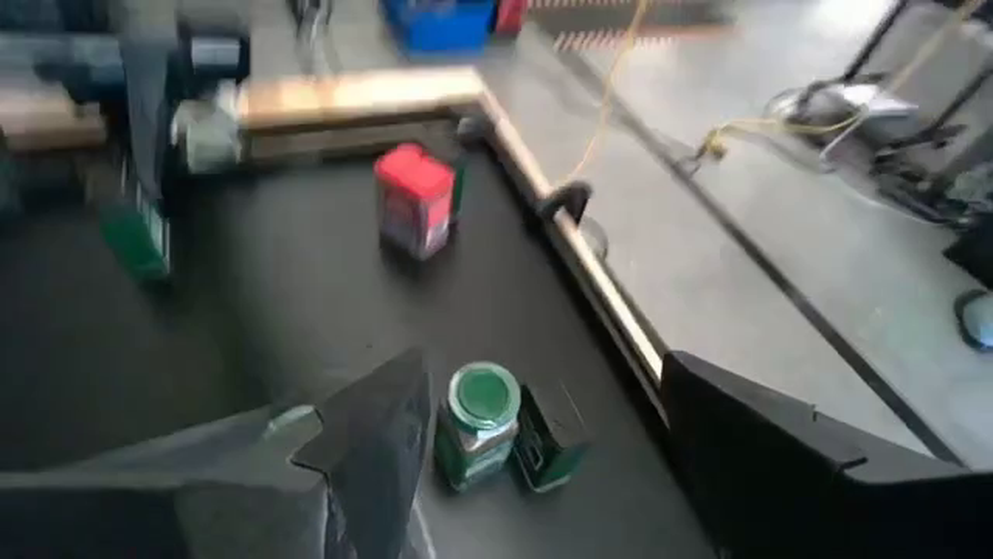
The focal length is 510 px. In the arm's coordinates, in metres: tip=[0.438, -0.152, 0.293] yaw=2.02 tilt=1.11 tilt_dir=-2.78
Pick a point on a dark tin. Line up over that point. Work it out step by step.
Dark tin: pixel (546, 443)
Spot straight below the gripper: below the image
Gap right in the image ~ 0.058 m
Gap up in the image ~ 0.092 m
Image right, in the arm's axes = (cos(yaw), sin(yaw)) = (cos(2.02), sin(2.02)) = (-0.434, 0.901)
Image up, in the arm's axes = (-sin(yaw), cos(yaw)) = (-0.901, -0.434)
Move = gap right * image right + gap up * image up = 0.058 * (-0.434, 0.901) + 0.092 * (-0.901, -0.434) = (-0.108, 0.012) m
Goal = tip + move = (0.438, -0.152) + (-0.108, 0.012) = (0.330, -0.140) m
Length of the move = sqrt((-0.108)**2 + 0.012**2) = 0.109 m
Lined up before the move (within 0.02 m)? 0.109 >= 0.02, so no
